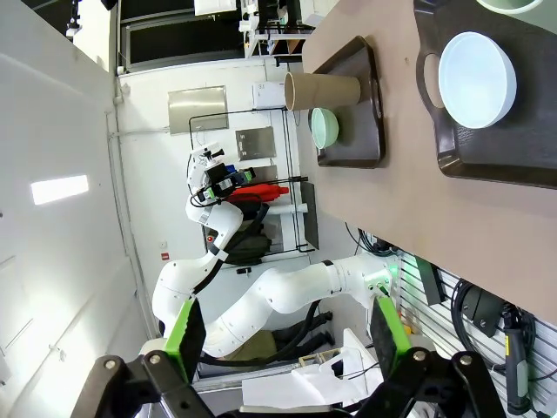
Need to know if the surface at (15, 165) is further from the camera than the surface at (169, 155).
No.
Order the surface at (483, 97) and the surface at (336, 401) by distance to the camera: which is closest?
surface at (483, 97)
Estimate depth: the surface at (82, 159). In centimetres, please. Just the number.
287.9
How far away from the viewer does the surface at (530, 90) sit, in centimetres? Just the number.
25.1
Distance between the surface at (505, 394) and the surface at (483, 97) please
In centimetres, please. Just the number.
58.5
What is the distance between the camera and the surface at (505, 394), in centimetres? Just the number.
46.2
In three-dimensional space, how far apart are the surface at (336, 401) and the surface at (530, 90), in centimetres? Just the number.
89.8
